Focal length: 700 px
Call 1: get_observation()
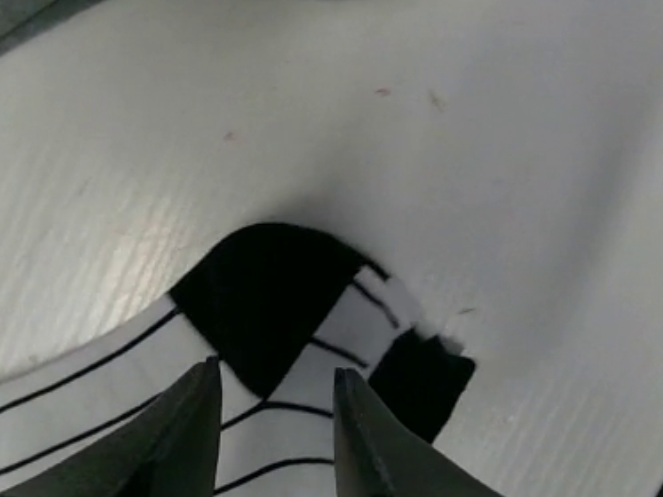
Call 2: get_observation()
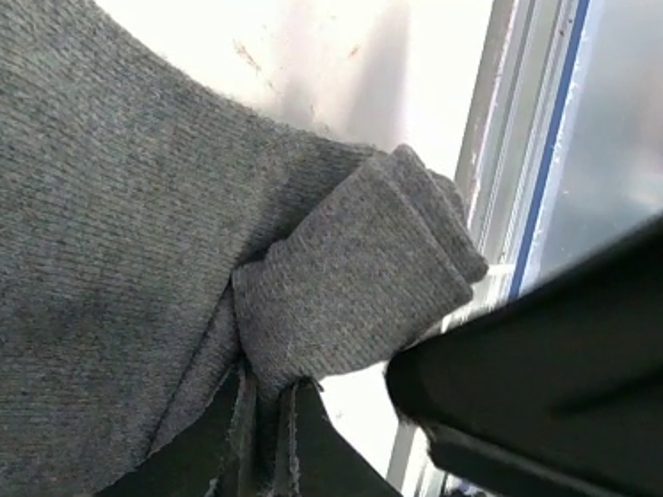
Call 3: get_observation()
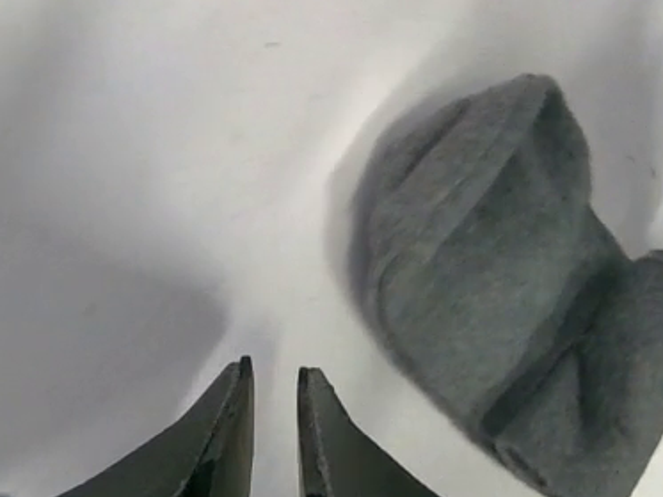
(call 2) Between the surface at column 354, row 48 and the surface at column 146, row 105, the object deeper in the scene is the surface at column 354, row 48.
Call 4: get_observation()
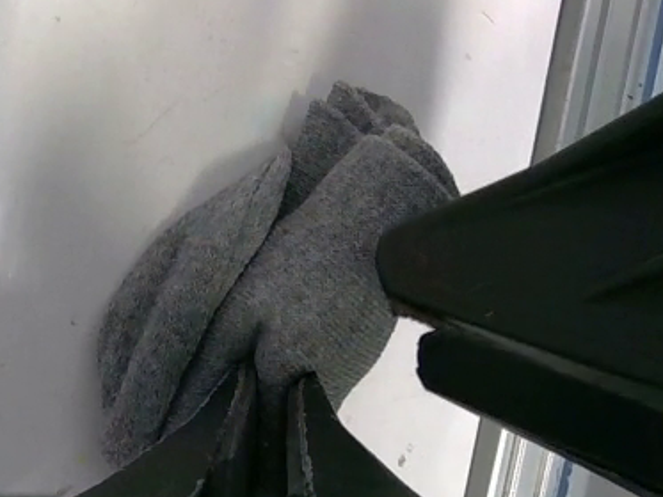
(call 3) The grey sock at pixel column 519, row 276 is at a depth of 21.2 centimeters.
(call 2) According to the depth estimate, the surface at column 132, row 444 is 12.5 centimeters from the camera.
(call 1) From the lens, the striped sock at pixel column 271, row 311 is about 18.6 centimeters away.
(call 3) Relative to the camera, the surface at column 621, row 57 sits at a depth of 25.0 centimeters.
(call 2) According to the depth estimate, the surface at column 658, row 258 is 13.4 centimeters from the camera.
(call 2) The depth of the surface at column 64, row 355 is 10.9 centimeters.
